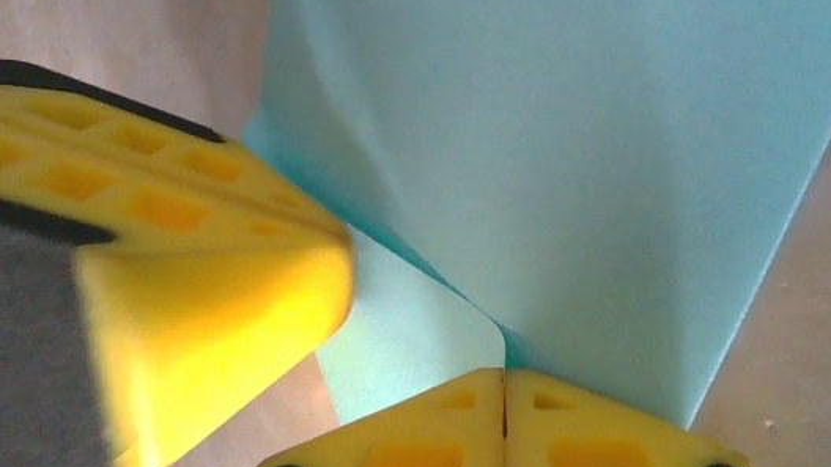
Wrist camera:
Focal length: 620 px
the sheet @ (x=628, y=52) alignment move from the tool axis (centimetres; count right and up as positive): 1.4, 5.3
